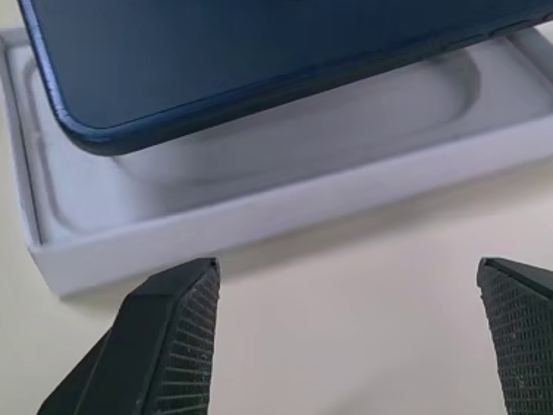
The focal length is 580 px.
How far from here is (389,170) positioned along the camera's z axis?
6.98 inches

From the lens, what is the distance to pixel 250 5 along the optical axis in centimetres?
14.7

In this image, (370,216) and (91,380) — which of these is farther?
(370,216)

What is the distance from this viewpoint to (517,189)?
0.20 meters

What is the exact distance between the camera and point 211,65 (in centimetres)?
14.1

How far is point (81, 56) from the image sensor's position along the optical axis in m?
0.14

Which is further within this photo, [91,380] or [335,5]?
[335,5]

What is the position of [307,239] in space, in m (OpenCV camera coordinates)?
(0.010, 0.010, 0.182)

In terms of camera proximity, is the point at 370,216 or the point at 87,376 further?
the point at 370,216

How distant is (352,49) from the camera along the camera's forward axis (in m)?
0.14

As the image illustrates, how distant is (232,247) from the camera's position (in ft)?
0.58

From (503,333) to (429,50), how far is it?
0.09 m

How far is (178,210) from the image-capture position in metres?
0.18

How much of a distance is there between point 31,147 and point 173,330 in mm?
146

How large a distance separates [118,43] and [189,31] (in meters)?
0.02

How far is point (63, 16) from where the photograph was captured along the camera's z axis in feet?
0.48

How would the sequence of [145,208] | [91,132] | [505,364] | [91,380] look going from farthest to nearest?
1. [145,208]
2. [91,132]
3. [505,364]
4. [91,380]

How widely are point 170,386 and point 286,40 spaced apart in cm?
9.9

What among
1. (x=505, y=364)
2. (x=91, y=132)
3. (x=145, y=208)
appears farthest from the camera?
(x=145, y=208)

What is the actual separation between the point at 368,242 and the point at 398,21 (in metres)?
0.07

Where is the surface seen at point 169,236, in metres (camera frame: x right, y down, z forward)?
(-0.030, 0.008, 0.165)

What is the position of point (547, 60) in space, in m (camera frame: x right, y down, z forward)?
(0.102, -0.055, 0.215)

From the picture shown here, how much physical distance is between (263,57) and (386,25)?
0.109ft
